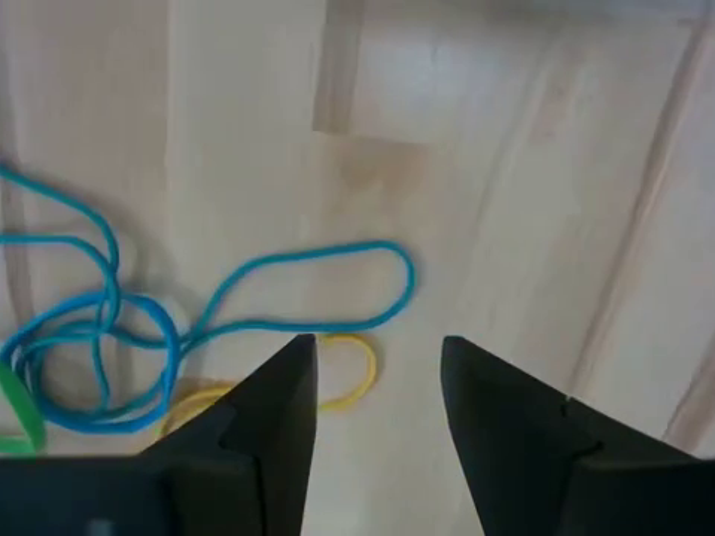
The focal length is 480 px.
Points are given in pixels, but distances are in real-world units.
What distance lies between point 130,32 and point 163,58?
0.43 inches

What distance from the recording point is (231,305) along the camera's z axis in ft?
0.561

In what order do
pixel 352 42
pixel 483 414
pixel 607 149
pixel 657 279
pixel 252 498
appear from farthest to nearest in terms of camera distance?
pixel 657 279 → pixel 607 149 → pixel 352 42 → pixel 483 414 → pixel 252 498

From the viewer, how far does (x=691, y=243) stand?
18.8 centimetres

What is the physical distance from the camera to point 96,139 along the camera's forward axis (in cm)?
14.4

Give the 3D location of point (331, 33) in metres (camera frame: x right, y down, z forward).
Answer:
(-0.008, -0.069, 0.142)

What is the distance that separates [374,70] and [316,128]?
0.025m

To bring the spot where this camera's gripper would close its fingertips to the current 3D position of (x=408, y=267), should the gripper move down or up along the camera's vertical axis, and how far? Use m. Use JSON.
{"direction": "up", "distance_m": 0.020}

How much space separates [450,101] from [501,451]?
0.371 feet

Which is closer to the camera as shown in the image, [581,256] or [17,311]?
[17,311]

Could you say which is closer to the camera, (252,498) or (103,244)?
(252,498)

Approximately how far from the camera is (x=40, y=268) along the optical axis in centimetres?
15.6

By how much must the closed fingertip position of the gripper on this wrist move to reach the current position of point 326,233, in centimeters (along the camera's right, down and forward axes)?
(-1.6, -3.2, 5.6)

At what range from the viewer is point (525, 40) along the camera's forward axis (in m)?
0.151

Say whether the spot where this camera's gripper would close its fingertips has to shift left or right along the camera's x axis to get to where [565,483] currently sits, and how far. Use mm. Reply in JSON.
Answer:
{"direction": "right", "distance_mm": 20}

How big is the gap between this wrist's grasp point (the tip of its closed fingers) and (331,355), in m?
0.077

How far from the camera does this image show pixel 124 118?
14.3 centimetres

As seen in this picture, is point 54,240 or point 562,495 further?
point 54,240

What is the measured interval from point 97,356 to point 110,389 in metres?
0.015

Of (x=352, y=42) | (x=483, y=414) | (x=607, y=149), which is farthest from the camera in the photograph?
(x=607, y=149)

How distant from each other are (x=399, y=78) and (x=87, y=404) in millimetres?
162

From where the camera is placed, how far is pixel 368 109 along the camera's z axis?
0.152 metres

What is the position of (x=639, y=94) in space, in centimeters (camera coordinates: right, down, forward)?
(9.3, -5.7, 16.3)

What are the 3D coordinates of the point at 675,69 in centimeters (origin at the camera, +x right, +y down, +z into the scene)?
(10.4, -6.5, 16.1)

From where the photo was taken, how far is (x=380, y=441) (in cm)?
20.4

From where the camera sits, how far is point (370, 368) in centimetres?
18.8

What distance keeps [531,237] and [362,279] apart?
63mm
